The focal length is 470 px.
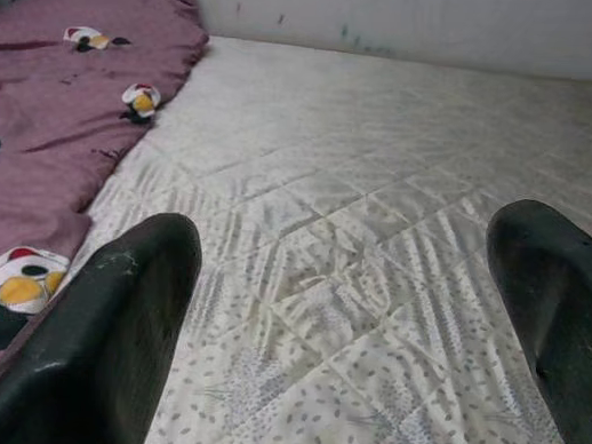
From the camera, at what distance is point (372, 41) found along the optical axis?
50.88 inches

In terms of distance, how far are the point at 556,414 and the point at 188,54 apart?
111.8cm

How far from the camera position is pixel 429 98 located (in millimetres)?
1094

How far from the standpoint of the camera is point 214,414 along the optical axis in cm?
44.5

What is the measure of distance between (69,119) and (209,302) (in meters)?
0.46

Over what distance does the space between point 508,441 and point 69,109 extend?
32.26 inches

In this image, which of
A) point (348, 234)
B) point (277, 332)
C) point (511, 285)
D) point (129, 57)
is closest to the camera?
point (511, 285)

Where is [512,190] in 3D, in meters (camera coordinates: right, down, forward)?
(0.387, -0.056, 0.812)

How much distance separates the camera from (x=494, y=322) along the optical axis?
1.852ft

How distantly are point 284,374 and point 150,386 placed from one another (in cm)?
42.5

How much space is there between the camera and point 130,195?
0.70 meters

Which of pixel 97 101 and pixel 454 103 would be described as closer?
pixel 97 101

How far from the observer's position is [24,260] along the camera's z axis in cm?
54.6

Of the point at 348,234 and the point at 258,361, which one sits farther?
the point at 348,234

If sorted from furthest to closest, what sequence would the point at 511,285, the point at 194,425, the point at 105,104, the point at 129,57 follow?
the point at 129,57, the point at 105,104, the point at 194,425, the point at 511,285

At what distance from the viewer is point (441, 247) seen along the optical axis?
66.8 cm

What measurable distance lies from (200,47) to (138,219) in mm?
625

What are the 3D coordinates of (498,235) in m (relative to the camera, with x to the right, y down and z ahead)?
(0.042, 0.003, 0.095)

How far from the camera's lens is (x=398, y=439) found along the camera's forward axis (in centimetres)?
43.9

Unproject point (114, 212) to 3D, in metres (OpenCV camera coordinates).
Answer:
(-0.256, -0.014, 0.667)

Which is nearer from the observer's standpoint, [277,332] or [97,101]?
[277,332]

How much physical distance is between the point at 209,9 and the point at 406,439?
1193 mm

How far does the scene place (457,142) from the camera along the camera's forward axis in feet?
3.06
